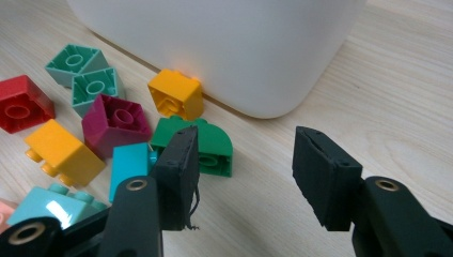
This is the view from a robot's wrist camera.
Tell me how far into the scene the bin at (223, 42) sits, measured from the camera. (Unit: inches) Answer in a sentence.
Measured from the camera, the bin at (223, 42) is 4.9 inches away.
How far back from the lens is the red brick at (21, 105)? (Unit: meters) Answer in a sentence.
From the lens, the red brick at (21, 105) is about 0.162 meters away.
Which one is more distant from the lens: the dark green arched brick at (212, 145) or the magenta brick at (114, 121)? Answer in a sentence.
When the dark green arched brick at (212, 145) and the magenta brick at (114, 121) are compared by camera distance, the farther is the magenta brick.
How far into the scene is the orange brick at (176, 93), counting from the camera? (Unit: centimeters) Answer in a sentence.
From the viewpoint of this photo, the orange brick at (176, 93) is 15.4 centimeters away.
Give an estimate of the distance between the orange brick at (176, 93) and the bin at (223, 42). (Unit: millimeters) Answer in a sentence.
The distance from the orange brick at (176, 93) to the bin at (223, 42) is 49 millimeters.
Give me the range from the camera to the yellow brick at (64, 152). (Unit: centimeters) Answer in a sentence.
From the lens, the yellow brick at (64, 152) is about 13.0 centimeters away.
